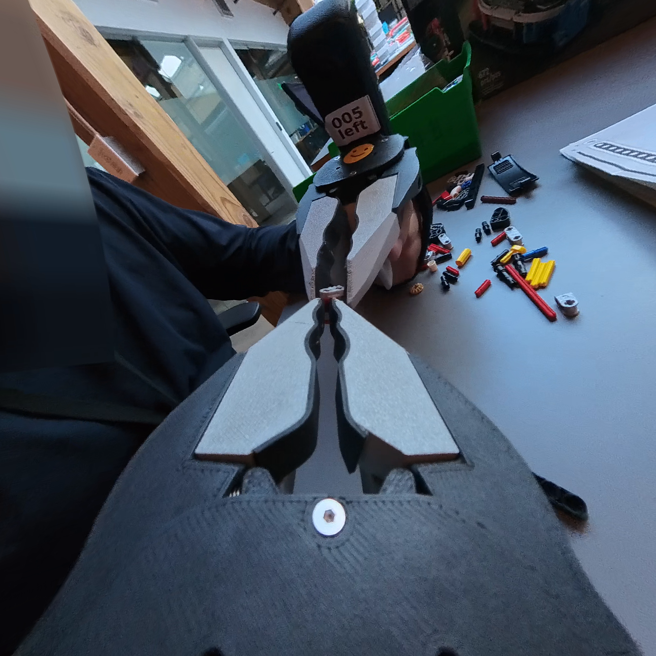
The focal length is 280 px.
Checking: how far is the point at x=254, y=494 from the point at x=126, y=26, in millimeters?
~4393 mm.
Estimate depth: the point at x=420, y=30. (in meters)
~0.471 m.
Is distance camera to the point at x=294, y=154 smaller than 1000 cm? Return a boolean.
True
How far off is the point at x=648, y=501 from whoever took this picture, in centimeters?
~10.4 cm.
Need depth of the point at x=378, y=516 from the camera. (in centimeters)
~5.0 cm.
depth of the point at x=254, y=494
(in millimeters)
~56 mm.
